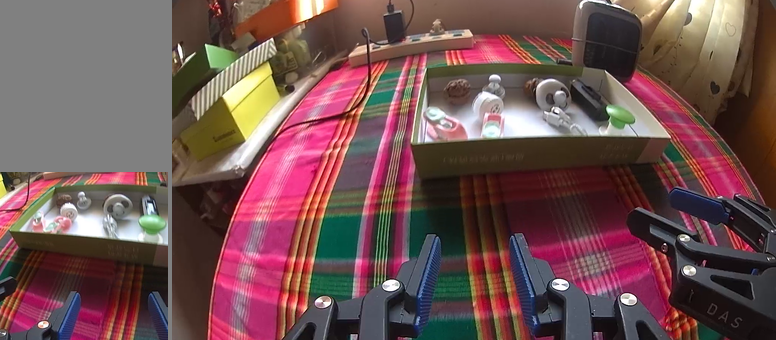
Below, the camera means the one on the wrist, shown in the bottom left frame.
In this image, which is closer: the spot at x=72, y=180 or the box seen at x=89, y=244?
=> box seen at x=89, y=244
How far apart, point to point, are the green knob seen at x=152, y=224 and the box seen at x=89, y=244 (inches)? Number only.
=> 2.9
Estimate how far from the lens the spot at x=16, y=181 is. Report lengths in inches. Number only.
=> 22.1
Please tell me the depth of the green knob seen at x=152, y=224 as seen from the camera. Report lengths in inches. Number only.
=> 6.0
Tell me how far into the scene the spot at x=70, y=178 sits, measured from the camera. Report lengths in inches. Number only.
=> 16.9
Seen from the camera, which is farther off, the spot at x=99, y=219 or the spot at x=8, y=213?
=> spot at x=8, y=213
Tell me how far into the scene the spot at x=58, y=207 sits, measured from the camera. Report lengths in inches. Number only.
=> 11.4
